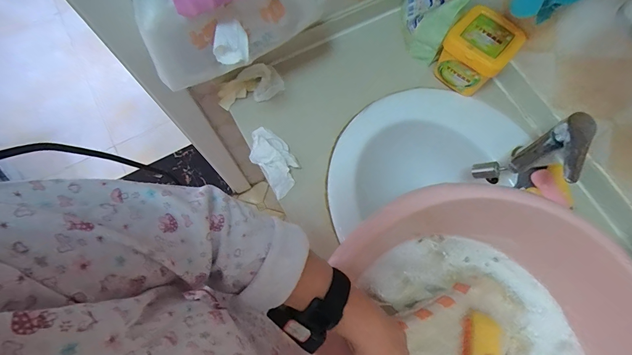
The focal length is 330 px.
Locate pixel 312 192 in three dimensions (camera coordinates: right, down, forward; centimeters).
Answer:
(-0.7, 2.9, 62.3)

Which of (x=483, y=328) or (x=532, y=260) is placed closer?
(x=483, y=328)

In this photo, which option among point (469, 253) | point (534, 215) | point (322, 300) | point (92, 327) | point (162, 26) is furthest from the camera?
point (469, 253)

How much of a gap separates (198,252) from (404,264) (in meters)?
0.378

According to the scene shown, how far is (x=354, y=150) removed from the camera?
0.657 meters

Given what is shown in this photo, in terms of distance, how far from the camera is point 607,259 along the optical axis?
1.542 ft

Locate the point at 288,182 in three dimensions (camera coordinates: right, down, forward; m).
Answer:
(-0.052, 0.009, 0.625)

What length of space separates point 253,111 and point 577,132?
562 mm

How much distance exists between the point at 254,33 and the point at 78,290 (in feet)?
1.234

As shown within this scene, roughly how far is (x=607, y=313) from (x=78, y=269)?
0.645 m

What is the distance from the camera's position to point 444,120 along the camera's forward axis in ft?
2.194

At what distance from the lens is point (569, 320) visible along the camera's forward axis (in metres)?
0.520

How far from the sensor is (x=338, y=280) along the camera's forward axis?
1.132 feet

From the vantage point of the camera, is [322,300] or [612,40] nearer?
[322,300]

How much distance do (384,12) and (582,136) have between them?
45.7 cm

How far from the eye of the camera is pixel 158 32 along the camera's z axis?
1.373 feet

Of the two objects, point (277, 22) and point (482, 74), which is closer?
point (277, 22)

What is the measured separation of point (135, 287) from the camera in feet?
0.776

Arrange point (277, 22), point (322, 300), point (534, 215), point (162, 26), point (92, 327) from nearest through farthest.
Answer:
1. point (92, 327)
2. point (322, 300)
3. point (162, 26)
4. point (277, 22)
5. point (534, 215)

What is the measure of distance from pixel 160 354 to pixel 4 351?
0.255ft

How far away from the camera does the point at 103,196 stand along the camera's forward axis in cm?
24.1

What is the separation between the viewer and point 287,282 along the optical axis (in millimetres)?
316

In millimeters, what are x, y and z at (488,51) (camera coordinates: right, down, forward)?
(309, -226, 598)
